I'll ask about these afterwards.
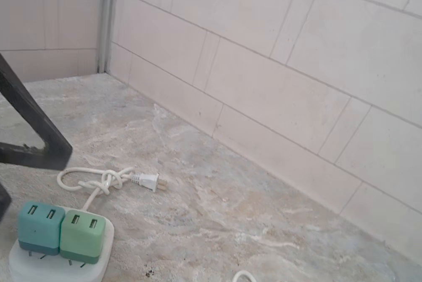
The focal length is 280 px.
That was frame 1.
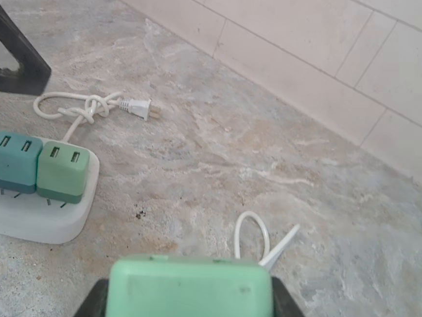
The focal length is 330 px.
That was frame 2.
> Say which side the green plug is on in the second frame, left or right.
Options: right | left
left
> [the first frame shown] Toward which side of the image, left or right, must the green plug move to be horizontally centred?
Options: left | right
right
